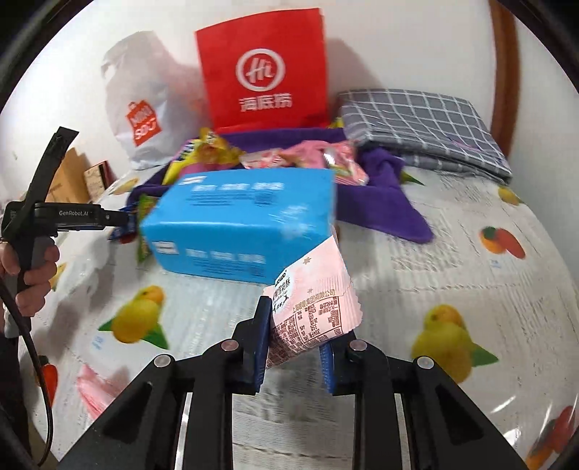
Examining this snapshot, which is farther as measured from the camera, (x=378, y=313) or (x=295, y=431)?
(x=378, y=313)

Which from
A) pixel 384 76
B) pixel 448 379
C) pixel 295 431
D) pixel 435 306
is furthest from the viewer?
pixel 384 76

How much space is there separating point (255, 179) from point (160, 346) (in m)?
0.15

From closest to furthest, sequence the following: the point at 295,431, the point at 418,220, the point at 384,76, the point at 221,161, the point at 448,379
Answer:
1. the point at 448,379
2. the point at 295,431
3. the point at 418,220
4. the point at 221,161
5. the point at 384,76

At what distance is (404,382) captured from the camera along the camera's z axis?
61 millimetres

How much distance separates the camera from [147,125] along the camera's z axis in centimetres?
34.4

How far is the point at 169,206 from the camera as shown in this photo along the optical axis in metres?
0.16

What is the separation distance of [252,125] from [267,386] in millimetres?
413

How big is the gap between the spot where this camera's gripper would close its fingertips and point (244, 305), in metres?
0.05

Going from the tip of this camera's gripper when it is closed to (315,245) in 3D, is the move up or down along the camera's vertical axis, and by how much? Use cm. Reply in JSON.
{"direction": "up", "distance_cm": 3.7}

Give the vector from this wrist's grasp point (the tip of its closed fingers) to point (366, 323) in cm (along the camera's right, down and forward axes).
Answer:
(4.9, 1.7, 1.2)

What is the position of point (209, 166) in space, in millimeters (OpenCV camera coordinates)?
(-114, -107, 273)

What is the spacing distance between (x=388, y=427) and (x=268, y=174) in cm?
18.2

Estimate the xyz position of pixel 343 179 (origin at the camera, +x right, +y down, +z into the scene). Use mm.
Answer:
(49, -67, 214)

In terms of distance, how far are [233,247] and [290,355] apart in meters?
0.09

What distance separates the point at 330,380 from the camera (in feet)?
0.21

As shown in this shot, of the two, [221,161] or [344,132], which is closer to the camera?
[221,161]

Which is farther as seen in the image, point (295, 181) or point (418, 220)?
point (418, 220)

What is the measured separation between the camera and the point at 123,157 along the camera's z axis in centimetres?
56.8

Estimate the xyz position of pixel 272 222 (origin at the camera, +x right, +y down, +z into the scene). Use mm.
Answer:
(-13, -15, 137)

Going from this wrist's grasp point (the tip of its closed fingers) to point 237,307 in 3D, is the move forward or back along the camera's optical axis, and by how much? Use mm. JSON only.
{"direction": "forward", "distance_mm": 30}

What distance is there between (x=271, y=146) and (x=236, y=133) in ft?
0.26

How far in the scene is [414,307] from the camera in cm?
14.5

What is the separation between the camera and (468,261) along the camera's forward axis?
16.7 centimetres

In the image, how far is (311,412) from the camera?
0.332 feet

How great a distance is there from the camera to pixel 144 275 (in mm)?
188

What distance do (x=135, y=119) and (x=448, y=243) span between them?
23.25 inches
